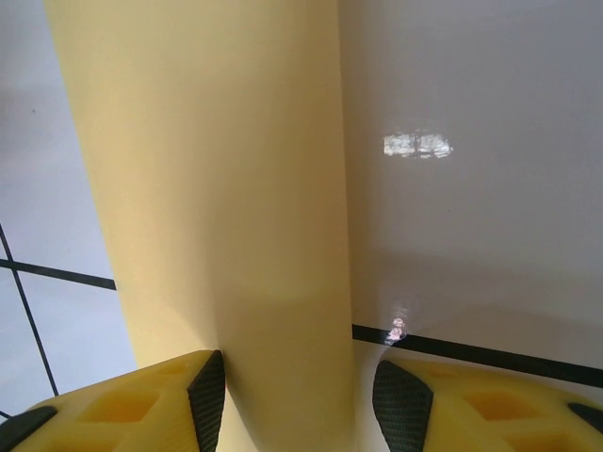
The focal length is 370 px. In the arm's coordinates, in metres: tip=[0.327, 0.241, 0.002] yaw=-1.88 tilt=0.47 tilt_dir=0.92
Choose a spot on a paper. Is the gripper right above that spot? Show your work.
Paper: pixel (216, 188)
Where the gripper would land: (309, 367)
Error right in the picture ≈ -0.016 m
Error up in the picture ≈ 0.045 m
Picture right, in the arm's axes = (cos(yaw), sin(yaw)) = (cos(-1.88), sin(-1.88)) = (-0.304, -0.953)
Picture up, in the arm's axes = (-sin(yaw), cos(yaw)) = (0.953, -0.304)
Move = error right × picture right + error up × picture up = -0.016 × (-0.304, -0.953) + 0.045 × (0.953, -0.304) = (0.048, 0.002) m
Goal = tip + move = (0.327, 0.241) + (0.048, 0.002) = (0.375, 0.243) m
Length of the move = √(0.048² + 0.002²) = 0.048 m
Lined up (within 0.02 m)? 0.048 ≥ 0.02, so no
